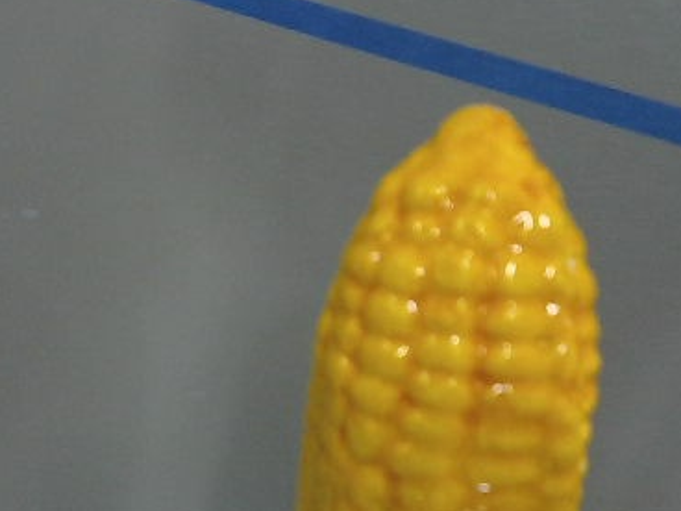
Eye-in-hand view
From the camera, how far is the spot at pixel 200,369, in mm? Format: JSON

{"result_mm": 276}

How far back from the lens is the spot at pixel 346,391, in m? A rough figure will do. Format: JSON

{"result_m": 0.13}

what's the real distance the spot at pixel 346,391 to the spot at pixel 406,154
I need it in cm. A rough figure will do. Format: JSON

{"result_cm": 14}

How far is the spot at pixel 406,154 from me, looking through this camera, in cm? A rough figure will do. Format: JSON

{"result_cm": 26}

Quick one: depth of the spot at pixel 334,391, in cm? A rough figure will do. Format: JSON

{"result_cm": 13}

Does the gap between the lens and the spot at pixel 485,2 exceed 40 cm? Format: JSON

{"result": false}

